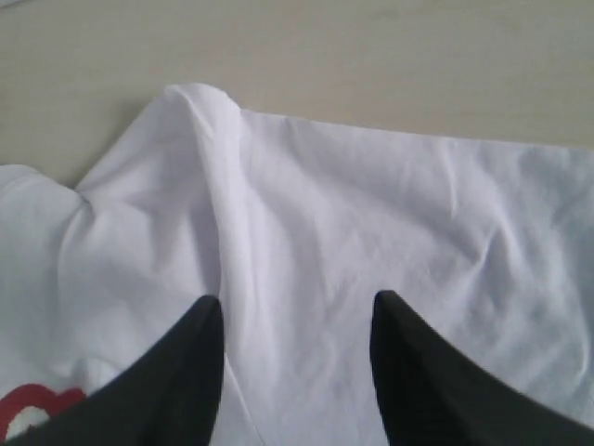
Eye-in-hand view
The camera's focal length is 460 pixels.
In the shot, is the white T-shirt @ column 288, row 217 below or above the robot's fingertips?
above

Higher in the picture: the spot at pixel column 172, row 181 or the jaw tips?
the spot at pixel column 172, row 181

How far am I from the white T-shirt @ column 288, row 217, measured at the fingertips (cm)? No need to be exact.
9

